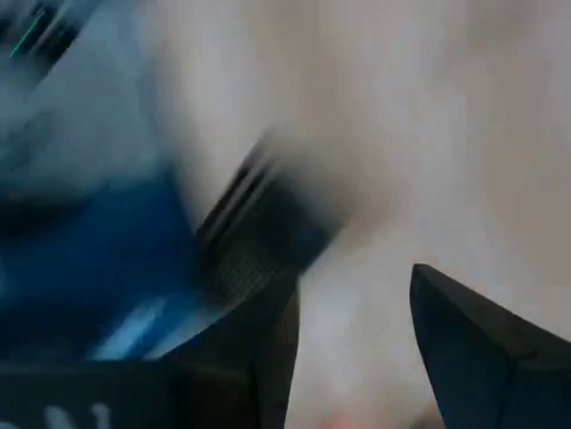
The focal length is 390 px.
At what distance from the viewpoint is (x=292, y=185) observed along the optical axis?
403 mm

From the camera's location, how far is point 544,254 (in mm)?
267

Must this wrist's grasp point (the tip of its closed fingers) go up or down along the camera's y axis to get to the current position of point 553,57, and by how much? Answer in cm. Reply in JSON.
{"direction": "up", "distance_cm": 12.7}

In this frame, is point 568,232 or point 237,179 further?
point 237,179

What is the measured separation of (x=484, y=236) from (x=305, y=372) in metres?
0.253

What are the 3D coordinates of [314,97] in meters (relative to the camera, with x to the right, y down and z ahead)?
(0.029, -0.114, 0.373)

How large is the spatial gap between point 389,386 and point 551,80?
29.9cm

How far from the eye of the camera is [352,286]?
1.236 feet

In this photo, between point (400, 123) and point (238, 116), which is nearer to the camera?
point (400, 123)

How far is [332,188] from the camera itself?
0.375 meters

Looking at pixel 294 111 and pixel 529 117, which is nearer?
pixel 529 117

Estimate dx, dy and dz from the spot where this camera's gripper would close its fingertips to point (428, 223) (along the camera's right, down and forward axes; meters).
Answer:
(0.103, -0.011, 0.212)

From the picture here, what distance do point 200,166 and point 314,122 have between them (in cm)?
17.8

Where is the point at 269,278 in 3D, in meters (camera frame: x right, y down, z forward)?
(-0.017, 0.072, 0.439)

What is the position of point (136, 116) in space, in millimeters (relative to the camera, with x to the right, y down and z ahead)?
(-200, -133, 538)

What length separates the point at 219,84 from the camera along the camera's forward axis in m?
0.450

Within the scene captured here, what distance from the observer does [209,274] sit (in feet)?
1.613

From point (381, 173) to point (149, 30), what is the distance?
37.1 cm

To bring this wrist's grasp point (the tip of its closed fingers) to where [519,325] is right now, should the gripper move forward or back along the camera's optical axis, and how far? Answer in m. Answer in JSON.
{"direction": "back", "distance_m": 0.042}

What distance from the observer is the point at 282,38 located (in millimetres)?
386

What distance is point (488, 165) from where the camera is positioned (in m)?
0.283

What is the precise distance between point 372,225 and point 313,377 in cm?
19.2

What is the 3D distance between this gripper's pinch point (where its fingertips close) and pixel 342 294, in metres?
0.288

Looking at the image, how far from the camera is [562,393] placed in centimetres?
4.5

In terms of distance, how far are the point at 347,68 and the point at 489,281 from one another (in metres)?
0.222

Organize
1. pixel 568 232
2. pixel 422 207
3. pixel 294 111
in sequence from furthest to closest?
pixel 294 111
pixel 422 207
pixel 568 232

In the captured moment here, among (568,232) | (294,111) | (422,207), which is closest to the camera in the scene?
(568,232)
